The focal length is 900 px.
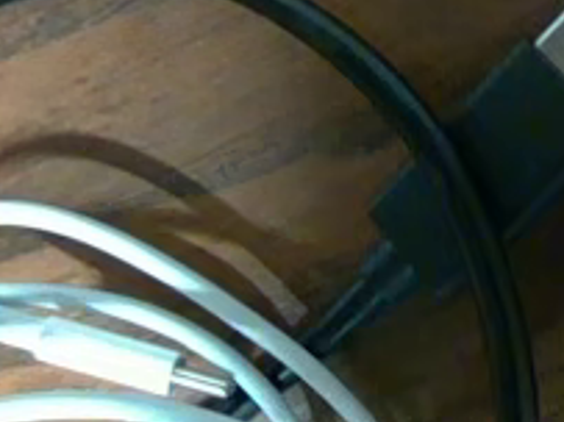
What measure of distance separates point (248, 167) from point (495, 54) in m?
0.03

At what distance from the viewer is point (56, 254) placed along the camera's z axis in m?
0.13

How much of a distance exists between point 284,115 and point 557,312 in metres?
0.04

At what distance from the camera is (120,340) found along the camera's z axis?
112mm

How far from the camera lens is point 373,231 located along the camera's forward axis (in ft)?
0.37

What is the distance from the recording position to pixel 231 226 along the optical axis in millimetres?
120

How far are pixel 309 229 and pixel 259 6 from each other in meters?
0.03

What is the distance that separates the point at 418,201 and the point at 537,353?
0.03 m

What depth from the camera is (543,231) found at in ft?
0.34

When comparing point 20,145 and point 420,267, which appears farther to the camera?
point 20,145

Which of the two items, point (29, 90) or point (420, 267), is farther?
point (29, 90)

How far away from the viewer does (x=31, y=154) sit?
129 millimetres

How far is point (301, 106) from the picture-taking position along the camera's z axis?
11.5 centimetres

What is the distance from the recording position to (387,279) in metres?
0.11

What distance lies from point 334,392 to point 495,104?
0.04 m

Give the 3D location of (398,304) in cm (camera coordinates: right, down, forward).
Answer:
(1.5, 1.2, 11.1)

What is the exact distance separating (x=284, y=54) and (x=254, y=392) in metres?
0.04

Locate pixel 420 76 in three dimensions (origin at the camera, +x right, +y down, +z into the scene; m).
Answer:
(0.017, -0.016, 0.109)

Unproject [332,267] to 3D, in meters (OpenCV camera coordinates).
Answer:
(0.007, 0.007, 0.115)

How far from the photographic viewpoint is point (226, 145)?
119 millimetres
